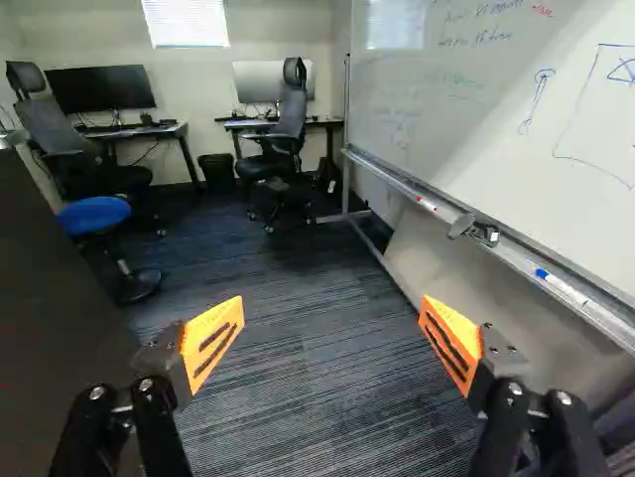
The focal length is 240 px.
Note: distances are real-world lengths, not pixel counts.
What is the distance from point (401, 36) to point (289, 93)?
114.2cm

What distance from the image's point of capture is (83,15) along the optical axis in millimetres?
1937

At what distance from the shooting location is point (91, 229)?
1.10 meters

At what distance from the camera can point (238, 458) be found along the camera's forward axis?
32.32 inches

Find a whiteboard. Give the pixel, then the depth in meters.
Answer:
(496, 109), 0.672 meters

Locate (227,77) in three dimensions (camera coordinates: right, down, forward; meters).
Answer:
(-1.041, -1.818, 2.482)

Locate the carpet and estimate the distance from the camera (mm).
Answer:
[308,348], 1166 mm

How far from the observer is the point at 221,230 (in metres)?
2.11

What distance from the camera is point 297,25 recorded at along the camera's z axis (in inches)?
94.98

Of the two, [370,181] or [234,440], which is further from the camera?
[370,181]

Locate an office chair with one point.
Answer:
[281,138]

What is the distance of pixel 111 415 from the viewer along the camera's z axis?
98 millimetres

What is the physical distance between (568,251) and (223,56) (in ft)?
10.31

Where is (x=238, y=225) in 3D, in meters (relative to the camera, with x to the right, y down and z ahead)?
(-0.810, -0.221, 2.187)

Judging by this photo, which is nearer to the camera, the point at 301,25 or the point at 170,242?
the point at 170,242

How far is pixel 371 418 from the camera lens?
0.92 metres

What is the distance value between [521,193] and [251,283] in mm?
1416

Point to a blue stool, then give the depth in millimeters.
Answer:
(94, 214), 1129 millimeters

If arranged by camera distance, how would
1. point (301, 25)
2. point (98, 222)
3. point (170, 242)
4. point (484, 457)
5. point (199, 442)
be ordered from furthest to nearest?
point (301, 25) → point (170, 242) → point (98, 222) → point (199, 442) → point (484, 457)

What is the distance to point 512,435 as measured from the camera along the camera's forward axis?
0.08 metres

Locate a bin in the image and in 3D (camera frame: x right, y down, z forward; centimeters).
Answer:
[218,170], at (-125.1, -91.5, 275.2)

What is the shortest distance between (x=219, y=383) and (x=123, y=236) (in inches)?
70.15
